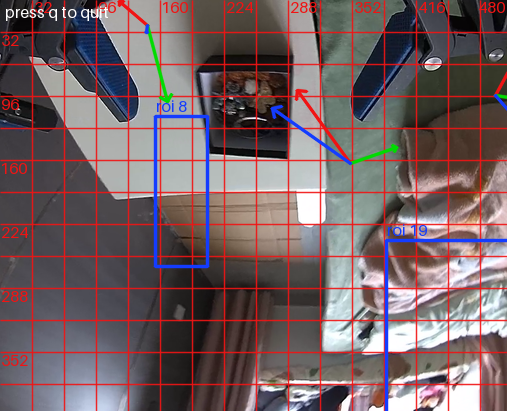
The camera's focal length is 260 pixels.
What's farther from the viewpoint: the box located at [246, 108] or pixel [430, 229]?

pixel [430, 229]

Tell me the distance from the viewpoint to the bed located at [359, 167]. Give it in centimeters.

37.7 cm

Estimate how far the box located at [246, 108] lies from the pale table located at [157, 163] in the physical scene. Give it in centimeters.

20.7 cm

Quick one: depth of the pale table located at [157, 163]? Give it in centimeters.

43.4 cm

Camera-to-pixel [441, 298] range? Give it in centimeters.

60.1 cm

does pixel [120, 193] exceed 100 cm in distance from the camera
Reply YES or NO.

NO

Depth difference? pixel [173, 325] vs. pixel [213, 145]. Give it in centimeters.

99.4 cm

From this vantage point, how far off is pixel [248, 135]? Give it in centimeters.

34.2 cm

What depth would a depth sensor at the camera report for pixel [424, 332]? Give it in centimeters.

67.8 cm

